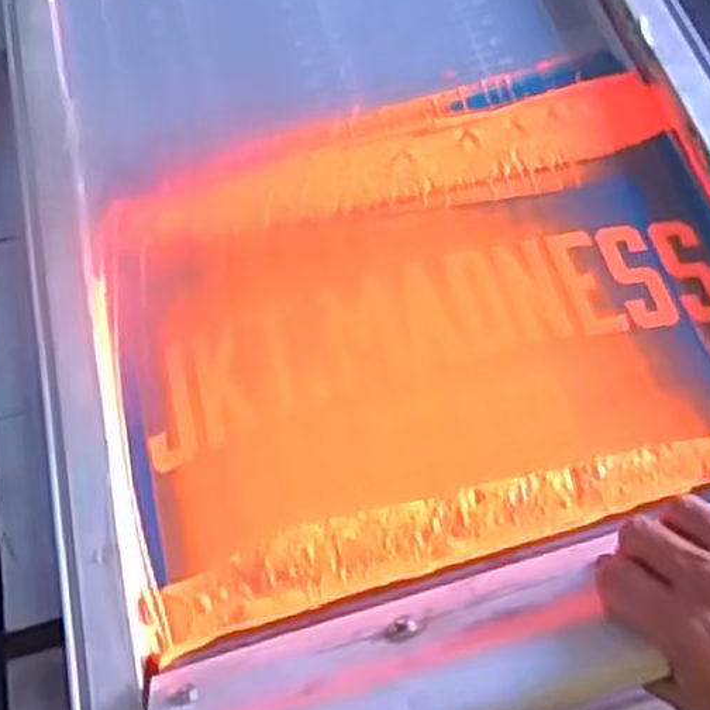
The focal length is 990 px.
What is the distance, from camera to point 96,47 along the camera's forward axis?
684 millimetres

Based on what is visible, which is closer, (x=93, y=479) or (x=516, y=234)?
(x=93, y=479)

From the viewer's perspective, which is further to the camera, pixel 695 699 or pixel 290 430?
pixel 290 430

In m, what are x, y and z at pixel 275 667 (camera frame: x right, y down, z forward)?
(-0.038, 0.142, 0.495)

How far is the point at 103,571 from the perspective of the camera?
1.759ft

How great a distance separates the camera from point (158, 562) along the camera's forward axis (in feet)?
1.857

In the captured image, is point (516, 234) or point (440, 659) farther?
point (516, 234)

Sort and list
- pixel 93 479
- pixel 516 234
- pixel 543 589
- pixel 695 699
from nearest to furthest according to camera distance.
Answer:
pixel 695 699 < pixel 543 589 < pixel 93 479 < pixel 516 234

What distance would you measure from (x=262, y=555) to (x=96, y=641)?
93 millimetres

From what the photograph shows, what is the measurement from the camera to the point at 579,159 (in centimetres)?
64.6

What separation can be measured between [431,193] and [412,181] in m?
0.016

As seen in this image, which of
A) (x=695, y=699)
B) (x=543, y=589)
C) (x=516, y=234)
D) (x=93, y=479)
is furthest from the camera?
(x=516, y=234)

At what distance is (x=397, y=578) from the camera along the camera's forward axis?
0.553 metres

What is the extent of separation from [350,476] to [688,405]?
198 mm

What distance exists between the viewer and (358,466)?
1.897ft

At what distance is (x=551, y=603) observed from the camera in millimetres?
476

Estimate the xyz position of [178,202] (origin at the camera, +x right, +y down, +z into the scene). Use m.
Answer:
(-0.115, -0.100, 0.634)

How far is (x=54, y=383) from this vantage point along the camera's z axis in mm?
580

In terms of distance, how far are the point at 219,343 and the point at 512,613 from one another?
233 mm

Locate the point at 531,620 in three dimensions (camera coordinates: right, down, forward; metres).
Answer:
(0.078, 0.114, 0.469)

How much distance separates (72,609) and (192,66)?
0.363m

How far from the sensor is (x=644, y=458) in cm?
57.2

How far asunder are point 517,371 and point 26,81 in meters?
0.385
